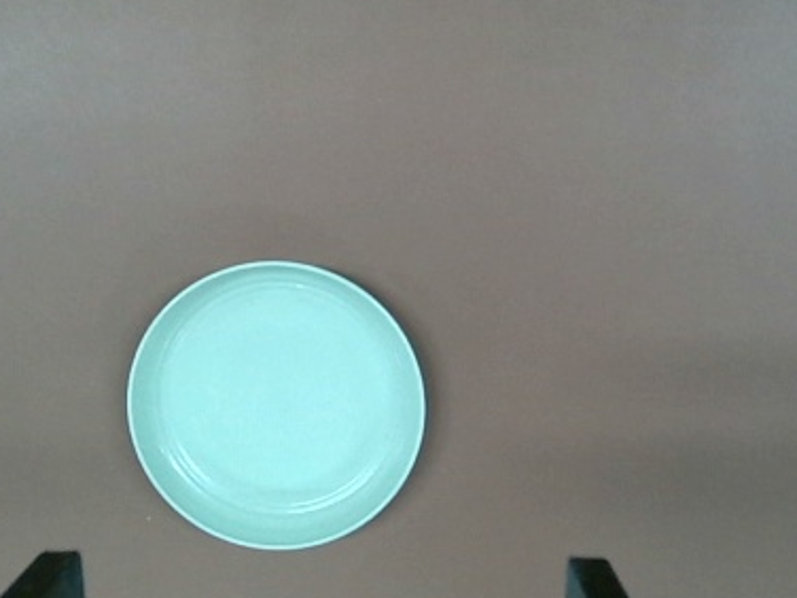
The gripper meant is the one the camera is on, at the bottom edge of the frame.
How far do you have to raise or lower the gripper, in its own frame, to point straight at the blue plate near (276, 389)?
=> 64 millimetres down
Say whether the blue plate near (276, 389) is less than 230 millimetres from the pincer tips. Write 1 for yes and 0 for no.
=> 0
